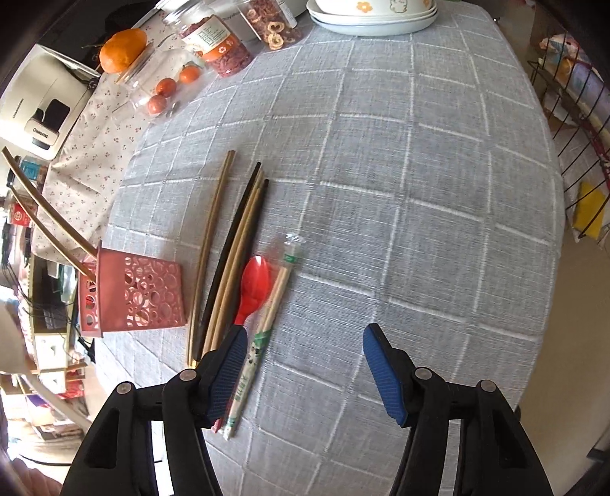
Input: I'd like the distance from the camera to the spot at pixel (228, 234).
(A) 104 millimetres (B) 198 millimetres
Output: (B) 198 millimetres
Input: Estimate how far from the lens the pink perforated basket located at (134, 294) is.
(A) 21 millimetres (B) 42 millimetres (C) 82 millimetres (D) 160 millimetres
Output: (D) 160 millimetres
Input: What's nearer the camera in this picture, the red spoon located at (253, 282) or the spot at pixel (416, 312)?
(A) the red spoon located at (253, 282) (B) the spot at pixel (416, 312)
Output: (B) the spot at pixel (416, 312)
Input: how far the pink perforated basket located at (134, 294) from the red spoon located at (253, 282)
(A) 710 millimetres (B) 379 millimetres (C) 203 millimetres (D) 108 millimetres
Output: (D) 108 millimetres
